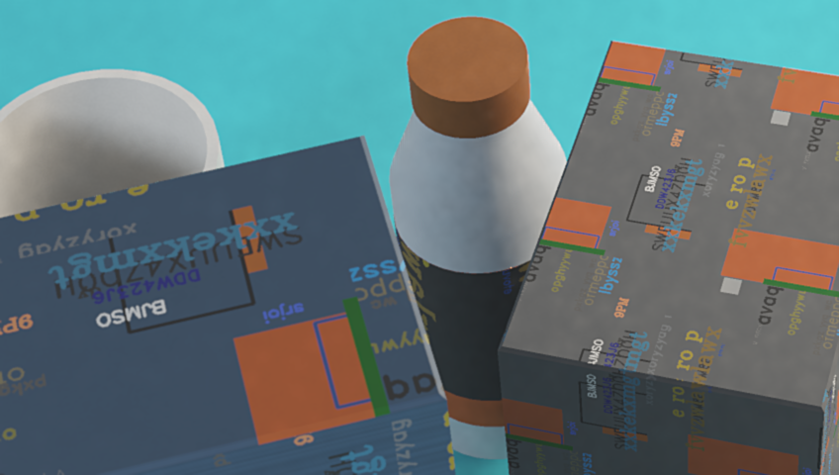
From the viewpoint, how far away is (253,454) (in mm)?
334

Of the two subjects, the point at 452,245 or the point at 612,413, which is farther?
the point at 452,245

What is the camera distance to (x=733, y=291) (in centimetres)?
51.5

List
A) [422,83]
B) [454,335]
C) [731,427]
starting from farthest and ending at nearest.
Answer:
1. [454,335]
2. [422,83]
3. [731,427]

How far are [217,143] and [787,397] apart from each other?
0.686ft

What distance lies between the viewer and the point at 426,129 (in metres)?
0.616

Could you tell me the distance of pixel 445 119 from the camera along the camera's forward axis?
0.605 meters

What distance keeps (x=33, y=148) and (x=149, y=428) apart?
355 mm

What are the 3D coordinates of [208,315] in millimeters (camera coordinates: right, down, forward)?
(-30, 11, 348)

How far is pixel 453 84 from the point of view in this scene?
0.603 meters

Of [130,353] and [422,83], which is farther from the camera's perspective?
[422,83]

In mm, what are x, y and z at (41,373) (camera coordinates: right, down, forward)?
(-53, 19, 343)

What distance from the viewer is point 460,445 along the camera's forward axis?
69.3 cm

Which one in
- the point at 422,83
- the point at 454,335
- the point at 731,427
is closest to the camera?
the point at 731,427

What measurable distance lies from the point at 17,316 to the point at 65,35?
0.484m

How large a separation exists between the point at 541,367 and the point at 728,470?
0.150 feet

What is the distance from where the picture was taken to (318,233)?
357 mm

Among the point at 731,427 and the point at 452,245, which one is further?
the point at 452,245

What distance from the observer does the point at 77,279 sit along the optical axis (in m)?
0.354

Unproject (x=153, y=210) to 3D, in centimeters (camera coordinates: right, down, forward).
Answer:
(-3.9, -0.4, 36.2)

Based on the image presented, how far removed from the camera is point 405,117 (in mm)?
786

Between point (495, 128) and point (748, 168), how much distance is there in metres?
0.089

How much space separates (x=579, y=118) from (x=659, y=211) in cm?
25.0
